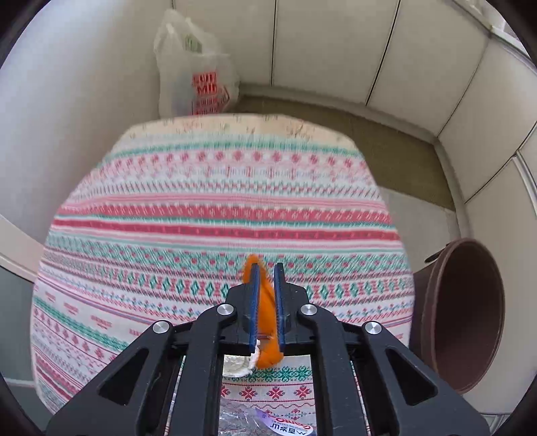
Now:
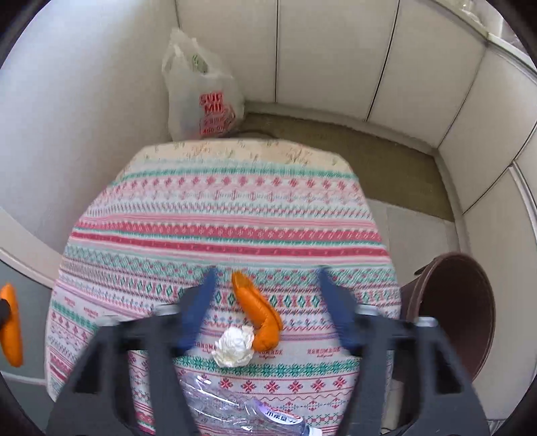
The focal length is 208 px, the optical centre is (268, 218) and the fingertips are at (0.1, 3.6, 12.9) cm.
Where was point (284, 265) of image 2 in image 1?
[287, 250]
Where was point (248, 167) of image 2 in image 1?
[244, 141]
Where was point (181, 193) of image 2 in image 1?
[168, 171]
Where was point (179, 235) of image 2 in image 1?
[164, 217]
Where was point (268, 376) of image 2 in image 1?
[271, 381]
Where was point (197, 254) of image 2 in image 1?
[186, 238]
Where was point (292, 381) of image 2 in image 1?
[299, 386]
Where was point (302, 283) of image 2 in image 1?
[308, 271]
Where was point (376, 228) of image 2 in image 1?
[386, 210]
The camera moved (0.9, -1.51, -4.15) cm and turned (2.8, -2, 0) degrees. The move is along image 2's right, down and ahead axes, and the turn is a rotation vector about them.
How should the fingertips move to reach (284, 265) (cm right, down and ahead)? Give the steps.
Match in image 1: (287, 250)
Lens distortion: small
With the camera's turn undone = (287, 250) rotated by (-2.8, 2, 0) degrees = (295, 261)
Parallax in x = 295 - 284 = 11 px
Pixels from centre = 295 - 268 = 27 px
Depth = (focal length * move right - pixels from centre * move ahead) / parallax = (208 * 0.9 - 27 * (-4.15)) / 11 = (187.2 - (-112.05)) / 11 = 299.25 / 11 = 27.2 cm
Right of the camera = (x - centre x) * depth / focal length = (284 - 268) * 27.2 / 208 = 2.1 cm
Down from the camera = (y - centre y) * depth / focal length = (265 - 218) * 27.2 / 208 = 6.1 cm
Offset = (right, down, depth) - fingertips = (2.1, 6.1, 27.2) - (0.1, 3.6, 12.9) = (2.0, 2.5, 14.3) cm
Between the fingers? no
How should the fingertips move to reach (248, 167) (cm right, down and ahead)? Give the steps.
Match in image 1: (244, 141)
Lens distortion: too large to triangulate
Depth by eye: about 36.3 cm
Right of the camera: about -3.7 cm
Down from the camera: about -9.3 cm
Offset = (right, down, depth) - fingertips = (-3.7, -9.3, 36.3) - (0.1, 3.6, 12.9) = (-3.8, -12.9, 23.4) cm
Between the fingers? no
